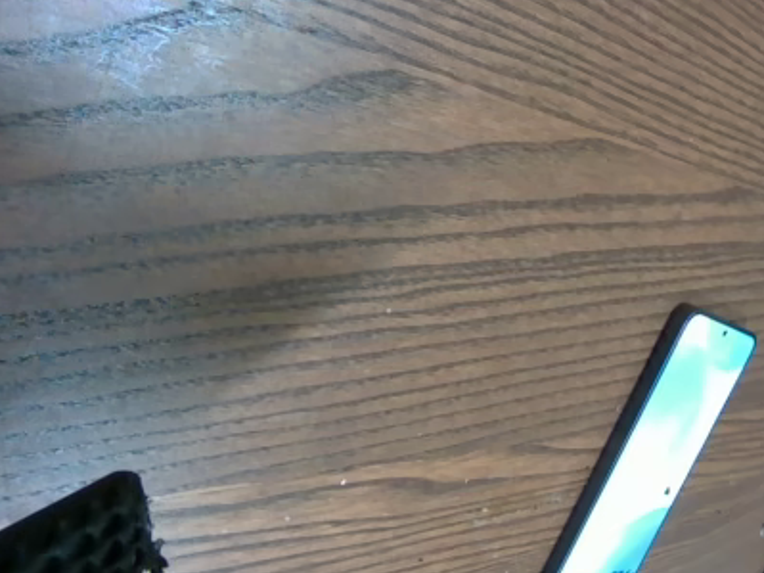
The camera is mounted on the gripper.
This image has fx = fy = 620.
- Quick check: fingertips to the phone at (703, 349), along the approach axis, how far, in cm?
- 17.1 cm.
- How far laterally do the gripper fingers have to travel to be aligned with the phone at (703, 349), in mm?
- Right 113 mm.
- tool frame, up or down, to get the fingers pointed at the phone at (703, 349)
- Down.
